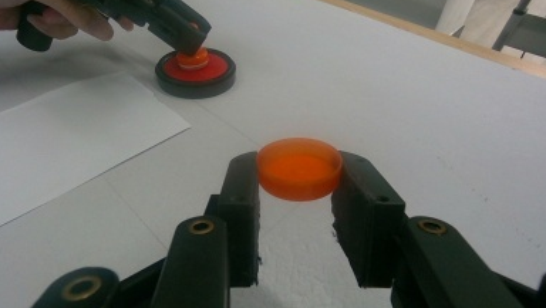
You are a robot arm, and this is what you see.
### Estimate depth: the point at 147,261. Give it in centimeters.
15.0 cm

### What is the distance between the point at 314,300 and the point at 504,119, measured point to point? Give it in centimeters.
23.7 cm

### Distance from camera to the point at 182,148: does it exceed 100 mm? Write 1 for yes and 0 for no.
1

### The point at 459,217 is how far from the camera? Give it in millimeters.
184 mm

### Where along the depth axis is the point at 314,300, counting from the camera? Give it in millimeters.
143 mm

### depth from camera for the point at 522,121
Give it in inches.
10.4 in

